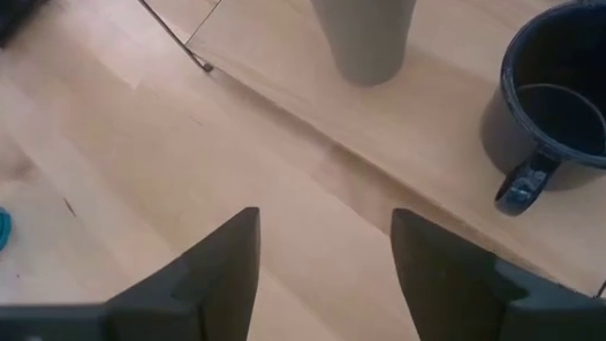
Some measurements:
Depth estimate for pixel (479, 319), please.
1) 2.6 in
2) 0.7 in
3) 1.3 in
1
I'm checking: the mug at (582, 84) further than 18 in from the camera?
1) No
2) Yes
1
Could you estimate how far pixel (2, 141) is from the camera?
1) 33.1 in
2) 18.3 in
2
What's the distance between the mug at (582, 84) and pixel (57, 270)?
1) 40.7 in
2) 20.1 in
2
